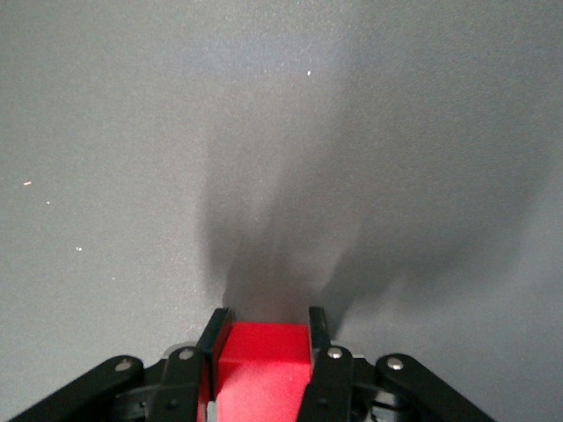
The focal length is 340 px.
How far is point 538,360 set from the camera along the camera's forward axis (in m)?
0.151

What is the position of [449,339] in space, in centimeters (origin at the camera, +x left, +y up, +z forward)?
(-7.5, -5.8, 15.2)

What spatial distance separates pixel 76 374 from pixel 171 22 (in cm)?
17.7

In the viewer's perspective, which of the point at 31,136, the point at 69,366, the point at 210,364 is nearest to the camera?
the point at 210,364

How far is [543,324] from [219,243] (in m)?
0.147

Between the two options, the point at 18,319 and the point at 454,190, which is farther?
the point at 18,319

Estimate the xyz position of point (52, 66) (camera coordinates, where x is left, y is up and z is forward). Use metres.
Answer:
(0.099, 0.063, 0.145)

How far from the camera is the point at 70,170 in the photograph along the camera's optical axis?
15.1 cm

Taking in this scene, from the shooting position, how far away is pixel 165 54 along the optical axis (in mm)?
142

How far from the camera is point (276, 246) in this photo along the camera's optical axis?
0.494ft

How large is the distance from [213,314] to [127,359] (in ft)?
0.145

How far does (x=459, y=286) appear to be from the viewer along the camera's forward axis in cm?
14.8

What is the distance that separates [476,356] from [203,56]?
178 mm

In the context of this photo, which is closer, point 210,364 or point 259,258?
point 210,364

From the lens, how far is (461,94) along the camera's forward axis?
0.440ft

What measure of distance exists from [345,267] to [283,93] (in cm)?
7.9

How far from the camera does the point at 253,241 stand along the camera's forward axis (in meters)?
0.151

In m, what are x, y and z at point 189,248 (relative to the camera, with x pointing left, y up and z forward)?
(0.043, -0.016, 0.154)

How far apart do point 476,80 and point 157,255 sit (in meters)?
0.154

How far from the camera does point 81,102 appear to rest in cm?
14.6

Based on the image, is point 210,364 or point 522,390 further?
point 522,390

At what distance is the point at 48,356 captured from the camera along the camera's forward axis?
0.173 m

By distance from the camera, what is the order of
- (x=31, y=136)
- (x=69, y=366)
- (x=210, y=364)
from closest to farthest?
(x=210, y=364), (x=31, y=136), (x=69, y=366)
